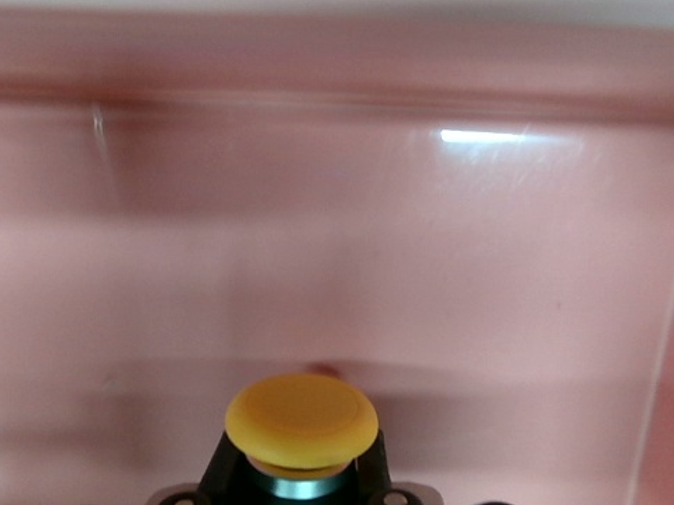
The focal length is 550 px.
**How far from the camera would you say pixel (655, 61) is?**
~69 mm

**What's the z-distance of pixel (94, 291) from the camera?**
~168 mm

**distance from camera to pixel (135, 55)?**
~85 mm

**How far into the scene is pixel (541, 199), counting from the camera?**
~155 mm

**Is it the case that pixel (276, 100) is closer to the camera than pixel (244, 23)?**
no

